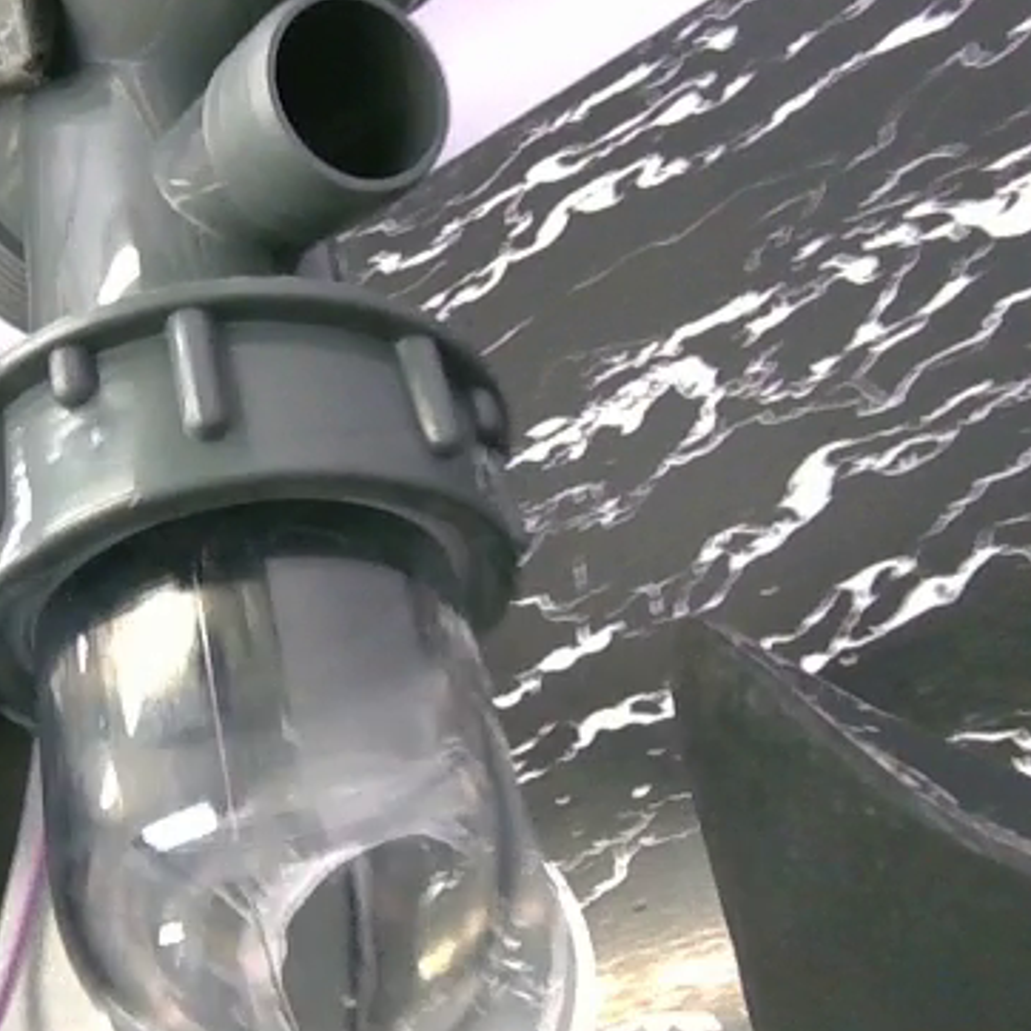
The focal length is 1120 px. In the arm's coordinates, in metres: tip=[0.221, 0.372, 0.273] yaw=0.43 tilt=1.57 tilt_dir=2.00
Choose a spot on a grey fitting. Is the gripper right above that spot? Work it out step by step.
Grey fitting: pixel (163, 405)
Going straight down, the gripper lands at: (359, 633)
Offset right in the picture: about 0.013 m (measured in the arm's xy plane; from this camera angle, the point appears left of the landing spot)
Offset up in the picture: about -0.008 m (measured in the arm's xy plane; from this camera angle, the point appears above the landing spot)
Picture right, in the arm's axes = (cos(yaw), sin(yaw)) = (cos(0.43), sin(0.43)) = (0.909, 0.417)
Picture up, in the arm's axes = (-sin(yaw), cos(yaw)) = (-0.417, 0.909)
Move = offset right * picture right + offset up * picture up = 0.013 * (0.909, 0.417) + (-0.008) * (-0.417, 0.909) = (0.015, -0.002) m
New position = tip + move = (0.221, 0.372) + (0.015, -0.002) = (0.236, 0.370) m
Length of the move = sqrt(0.015^2 + (-0.002)^2) = 0.015 m
Lined up (within 0.02 m)? 0.015 < 0.02, so yes
